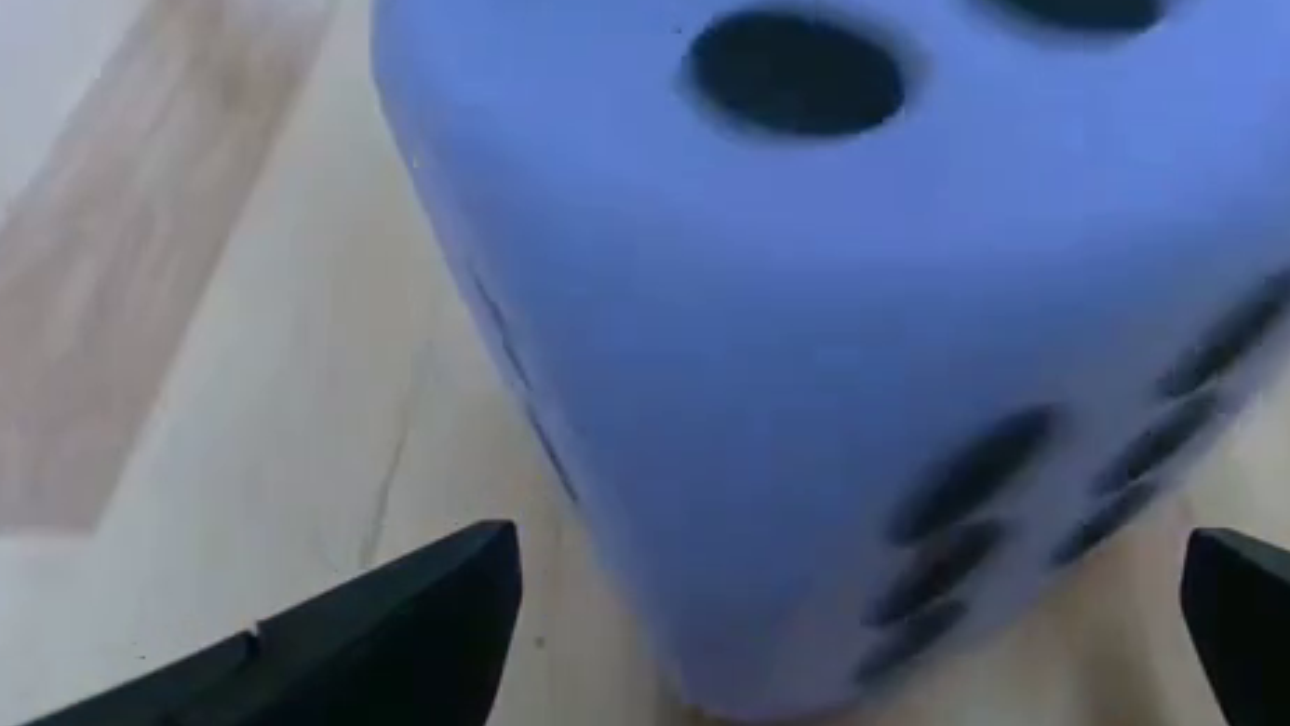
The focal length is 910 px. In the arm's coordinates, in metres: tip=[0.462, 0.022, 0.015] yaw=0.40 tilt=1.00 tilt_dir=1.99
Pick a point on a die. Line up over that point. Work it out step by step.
Die: at (816, 85)
Where the gripper would land: (859, 559)
Offset right in the image ≈ -0.006 m
Offset up in the image ≈ 0.011 m
Image right, in the arm's axes = (cos(yaw), sin(yaw)) = (cos(0.40), sin(0.40)) = (0.921, 0.389)
Image up, in the arm's axes = (-sin(yaw), cos(yaw)) = (-0.389, 0.921)
Move = offset right × image right + offset up × image up = -0.006 × (0.921, 0.389) + 0.011 × (-0.389, 0.921) = (-0.010, 0.008) m
New position = tip + move = (0.462, 0.022) + (-0.010, 0.008) = (0.452, 0.030) m
Length of the move = √((-0.010)² + 0.008²) = 0.013 m
Lined up before the move (within 0.02 m)? 0.013 < 0.02, so yes
